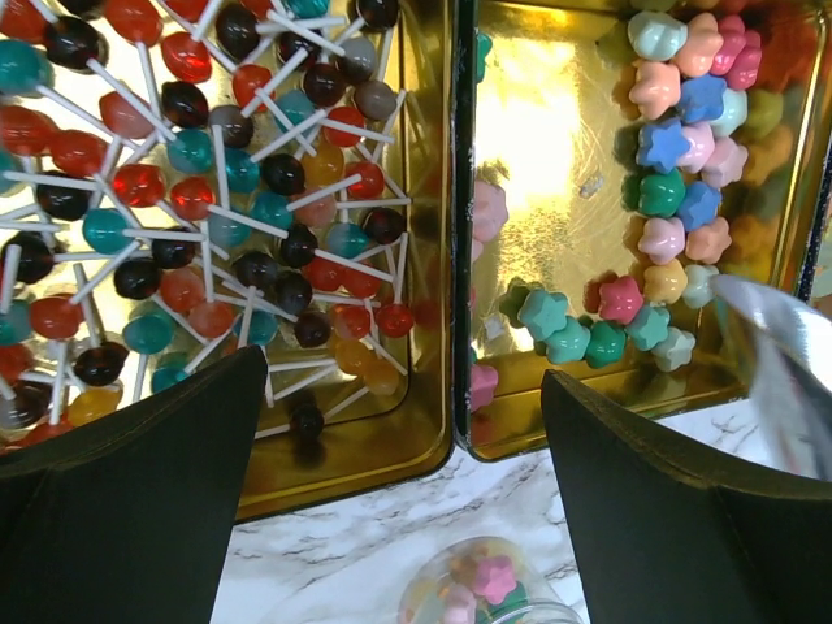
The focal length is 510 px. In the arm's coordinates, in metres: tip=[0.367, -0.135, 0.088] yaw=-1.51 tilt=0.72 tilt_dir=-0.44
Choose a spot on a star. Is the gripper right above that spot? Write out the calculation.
Star: pixel (674, 351)
Spot straight below the gripper: (348, 333)
Offset right in the image ≈ 0.170 m
Offset up in the image ≈ -0.028 m
Image right, in the arm's axes = (cos(yaw), sin(yaw)) = (cos(-1.51), sin(-1.51)) = (0.061, -0.998)
Image up, in the arm's axes = (-sin(yaw), cos(yaw)) = (0.998, 0.061)
Move = offset right × image right + offset up × image up = 0.170 × (0.061, -0.998) + (-0.028) × (0.998, 0.061) = (-0.018, -0.171) m
Target = tip + move = (0.367, -0.135) + (-0.018, -0.171) = (0.349, -0.306) m
Length of the move = √((-0.018)² + (-0.171)²) = 0.172 m
Lined up (within 0.02 m)? 0.172 ≥ 0.02, so no
